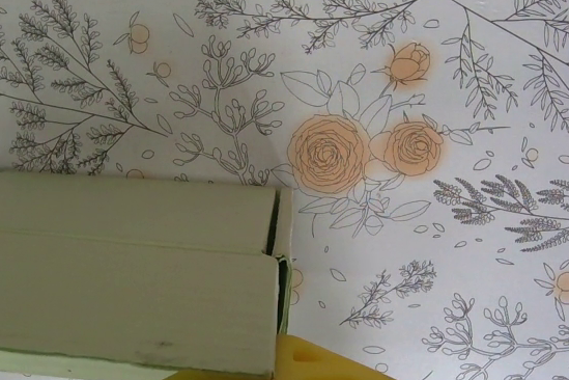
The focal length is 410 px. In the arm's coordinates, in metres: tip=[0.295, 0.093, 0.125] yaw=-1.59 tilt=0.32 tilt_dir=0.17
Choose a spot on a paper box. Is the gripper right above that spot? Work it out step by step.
Paper box: at (108, 267)
Where the gripper would land: (282, 247)
Error right in the image ≈ -0.043 m
Error up in the image ≈ 0.018 m (as if seen from straight overhead; perspective puts the point's pixel below the landing spot)
Image right, in the arm's axes = (cos(yaw), sin(yaw)) = (cos(-1.59), sin(-1.59)) = (-0.019, -1.000)
Image up, in the arm's axes = (-sin(yaw), cos(yaw)) = (1.000, -0.019)
Move = error right × image right + error up × image up = -0.043 × (-0.019, -1.000) + 0.018 × (1.000, -0.019) = (0.019, 0.043) m
Goal = tip + move = (0.295, 0.093) + (0.019, 0.043) = (0.314, 0.136) m
Distance to move = √(0.019² + 0.043²) = 0.047 m
Lined up (within 0.02 m)? 0.047 ≥ 0.02, so no
